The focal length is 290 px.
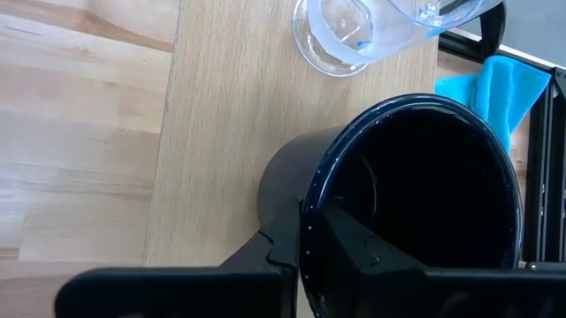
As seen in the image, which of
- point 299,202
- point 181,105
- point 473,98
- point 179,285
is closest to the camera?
point 179,285

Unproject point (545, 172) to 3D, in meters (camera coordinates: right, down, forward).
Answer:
(0.433, 0.019, 0.471)

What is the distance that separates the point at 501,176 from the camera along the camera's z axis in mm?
117

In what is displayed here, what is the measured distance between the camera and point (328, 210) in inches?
3.53

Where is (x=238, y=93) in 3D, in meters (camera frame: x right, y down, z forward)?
(-0.031, -0.045, 0.188)

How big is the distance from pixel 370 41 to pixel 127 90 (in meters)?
0.247

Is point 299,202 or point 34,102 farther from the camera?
point 34,102

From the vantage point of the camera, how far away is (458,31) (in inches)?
16.50

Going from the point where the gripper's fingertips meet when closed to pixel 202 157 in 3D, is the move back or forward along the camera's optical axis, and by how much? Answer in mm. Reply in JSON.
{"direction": "forward", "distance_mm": 72}

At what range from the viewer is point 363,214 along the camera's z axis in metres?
0.175

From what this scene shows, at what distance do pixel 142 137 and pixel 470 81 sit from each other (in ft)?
1.481

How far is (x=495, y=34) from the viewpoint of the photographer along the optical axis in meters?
0.408

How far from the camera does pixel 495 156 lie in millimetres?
116

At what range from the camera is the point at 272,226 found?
78mm

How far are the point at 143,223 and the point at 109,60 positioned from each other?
0.568ft

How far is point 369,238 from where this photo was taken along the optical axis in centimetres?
7.1

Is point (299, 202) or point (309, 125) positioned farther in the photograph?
point (309, 125)

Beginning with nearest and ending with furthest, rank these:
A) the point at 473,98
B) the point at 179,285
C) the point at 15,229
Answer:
the point at 179,285
the point at 15,229
the point at 473,98

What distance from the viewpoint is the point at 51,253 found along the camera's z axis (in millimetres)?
272

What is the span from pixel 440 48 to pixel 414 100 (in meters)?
0.394

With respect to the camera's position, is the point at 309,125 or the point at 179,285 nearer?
the point at 179,285

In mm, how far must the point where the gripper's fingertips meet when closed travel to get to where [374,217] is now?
81

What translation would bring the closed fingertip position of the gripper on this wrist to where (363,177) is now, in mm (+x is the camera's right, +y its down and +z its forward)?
(38, -9, 66)

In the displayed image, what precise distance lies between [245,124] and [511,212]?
0.148 metres

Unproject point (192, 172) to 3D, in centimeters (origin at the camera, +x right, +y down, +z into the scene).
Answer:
(-5.8, 0.7, 17.9)

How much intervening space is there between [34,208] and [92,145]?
7.6 cm

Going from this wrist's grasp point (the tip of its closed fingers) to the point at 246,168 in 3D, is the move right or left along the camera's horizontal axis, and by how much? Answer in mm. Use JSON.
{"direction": "left", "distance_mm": 36}
